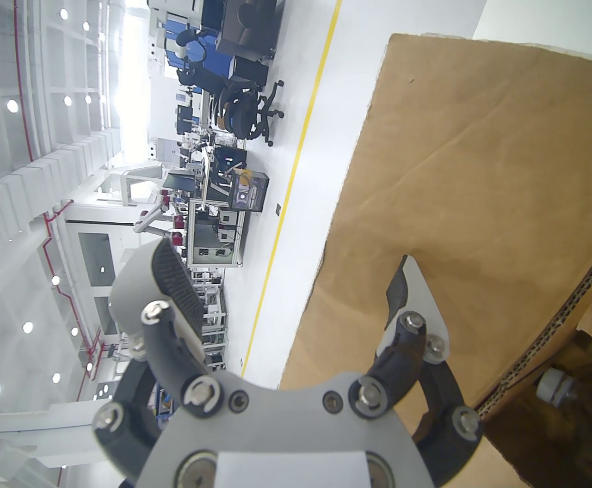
For this photo, is the spot at pixel <430, 379> or the spot at pixel <223, 196> closer to the camera?
=> spot at pixel <430, 379>
What's the camera depth reading for the spot at pixel <249, 115>? (in feet) Just the number.
=> 7.9
Depth of the spot at pixel <284, 107> from the viewer? (in feet) Just the number.
=> 7.7
Need depth of the spot at pixel <78, 137> from the camera. (in feet) Just the number.
=> 17.3
